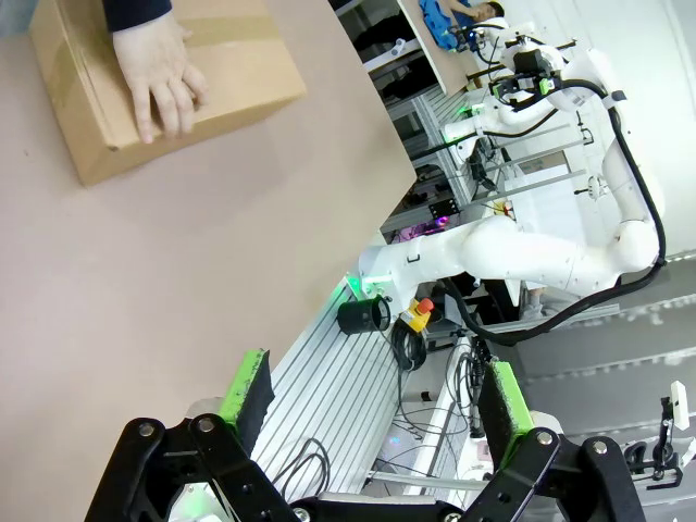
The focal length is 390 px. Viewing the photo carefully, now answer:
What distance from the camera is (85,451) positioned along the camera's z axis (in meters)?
0.325

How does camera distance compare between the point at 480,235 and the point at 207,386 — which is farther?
the point at 480,235

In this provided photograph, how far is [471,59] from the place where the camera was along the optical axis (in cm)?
228.4

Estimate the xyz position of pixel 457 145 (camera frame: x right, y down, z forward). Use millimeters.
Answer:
(562, -626, 1913)

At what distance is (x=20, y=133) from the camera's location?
31.9cm

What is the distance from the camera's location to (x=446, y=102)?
79.52 inches

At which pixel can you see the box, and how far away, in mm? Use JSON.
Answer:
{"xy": [234, 82], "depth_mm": 460}

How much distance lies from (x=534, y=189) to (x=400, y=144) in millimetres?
1210

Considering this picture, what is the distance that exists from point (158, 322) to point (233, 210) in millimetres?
206

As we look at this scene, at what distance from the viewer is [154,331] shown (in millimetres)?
431

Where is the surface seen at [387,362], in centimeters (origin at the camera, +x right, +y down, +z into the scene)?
(11.0, 26.5, 106.6)

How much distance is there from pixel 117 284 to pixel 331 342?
56.4 centimetres

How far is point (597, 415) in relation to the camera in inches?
95.51

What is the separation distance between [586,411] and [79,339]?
3184 mm

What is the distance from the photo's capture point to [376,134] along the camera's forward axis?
952mm

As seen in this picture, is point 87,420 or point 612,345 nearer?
point 87,420

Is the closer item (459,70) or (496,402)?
(496,402)

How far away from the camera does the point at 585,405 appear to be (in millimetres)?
2518
